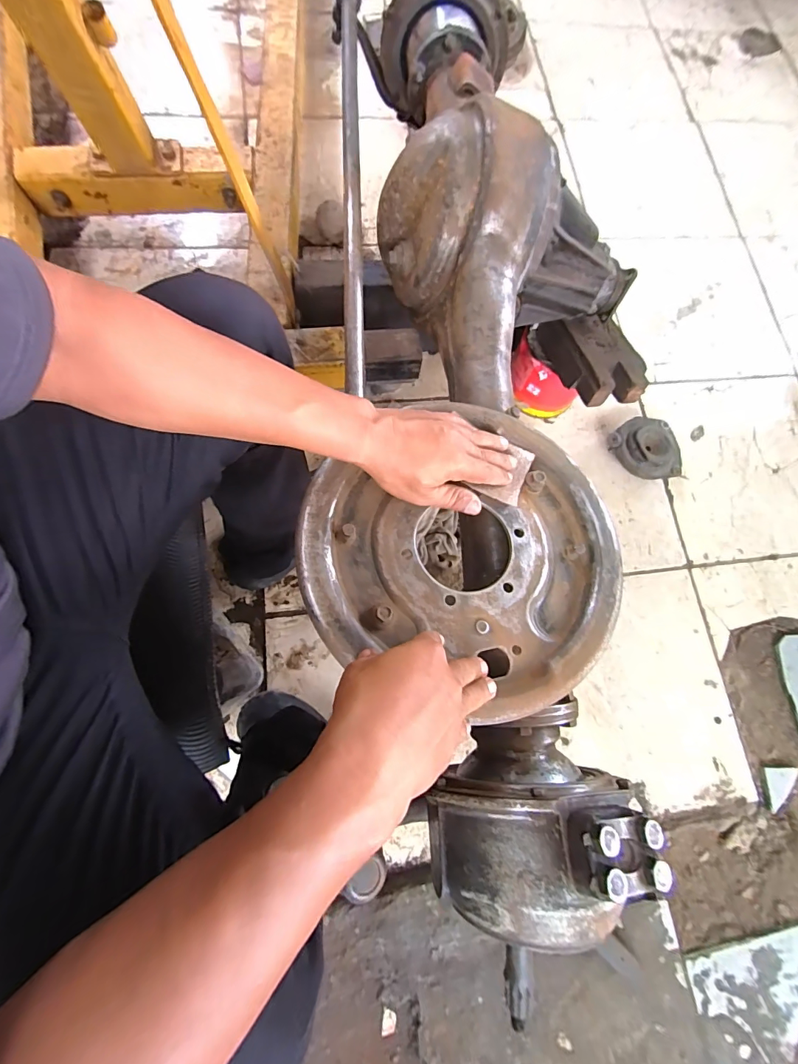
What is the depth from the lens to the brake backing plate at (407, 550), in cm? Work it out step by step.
Opposite edges: (297, 566), (622, 566)
Actual size parallel to the image plane ~ 30.1 cm
Size in the image = 622 - 297 = 325 px
Focal length ~ 410 px
Distance = focal length * actual size / size in the image = 410 * 30.1 / 325 = 38.0 cm
